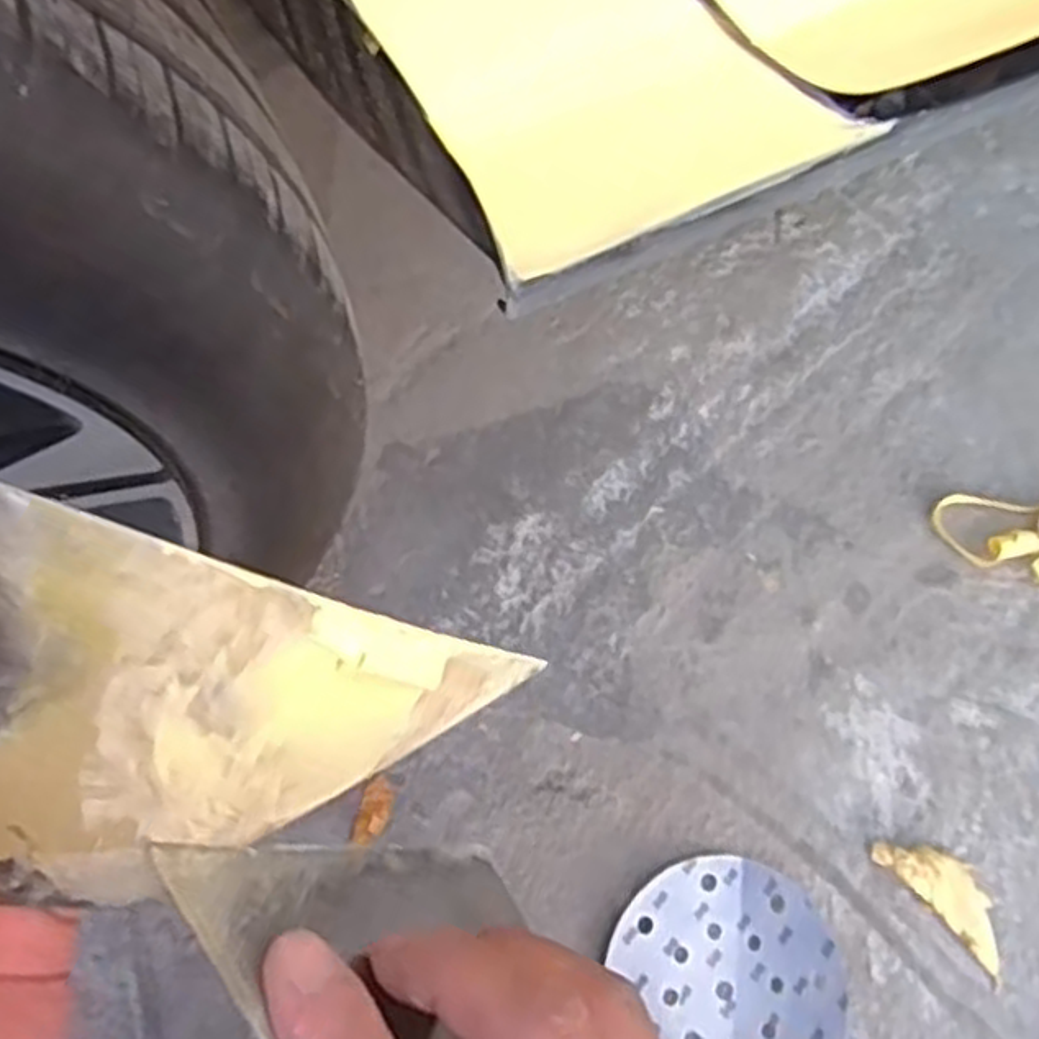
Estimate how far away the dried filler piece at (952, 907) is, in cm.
61.8
